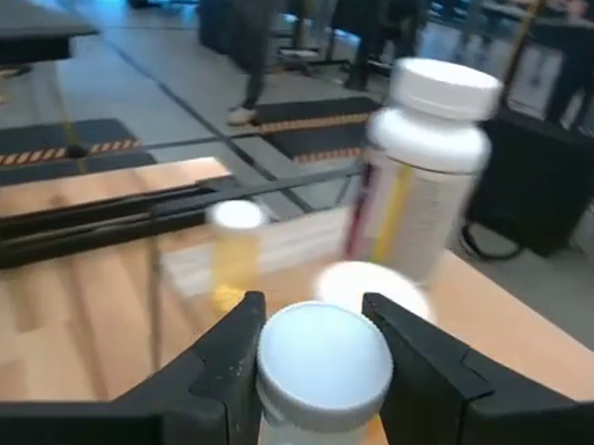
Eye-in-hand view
Seen from the camera, the spot at pixel column 286, row 89 lies at a depth of 3.924 metres.
Between the spot at pixel column 357, row 407 and the spot at pixel column 533, row 319, the object deeper in the scene is the spot at pixel column 533, row 319.
From the camera's viewpoint, the farther of the small white-capped bottle at column 321, row 360 and the spot at pixel column 108, row 334 is the spot at pixel column 108, row 334.
The depth of the spot at pixel column 578, row 249 is 2.295 metres.
In the comparison between the spot at pixel column 321, row 222 and the spot at pixel column 585, row 183, the closer to the camera is the spot at pixel column 321, row 222.
A straight line from the small white-capped bottle at column 321, row 360 to the spot at pixel column 578, row 249 would be 2.640 metres long.
